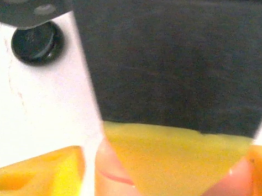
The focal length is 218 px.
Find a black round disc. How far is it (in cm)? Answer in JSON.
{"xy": [37, 44], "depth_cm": 20.4}
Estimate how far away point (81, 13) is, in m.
0.048
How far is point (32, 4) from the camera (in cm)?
10.1
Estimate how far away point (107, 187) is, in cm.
7.3
